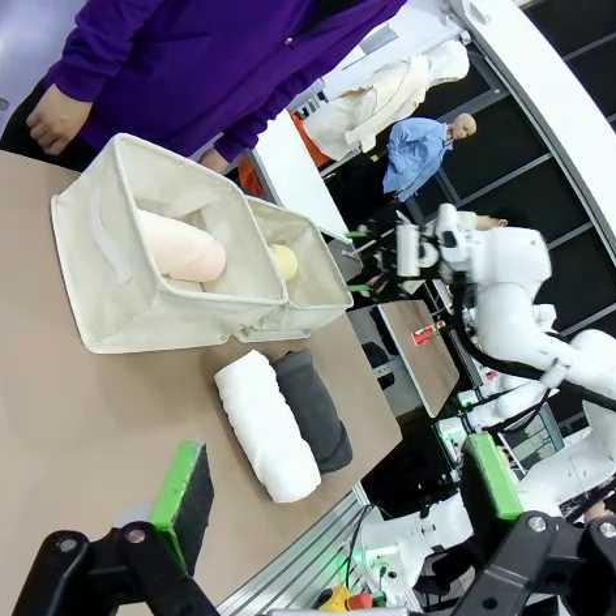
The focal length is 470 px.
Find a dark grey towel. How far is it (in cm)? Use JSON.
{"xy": [303, 390], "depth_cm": 75.3}
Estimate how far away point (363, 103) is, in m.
2.01
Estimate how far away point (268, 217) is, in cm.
89.9
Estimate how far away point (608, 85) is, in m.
3.56
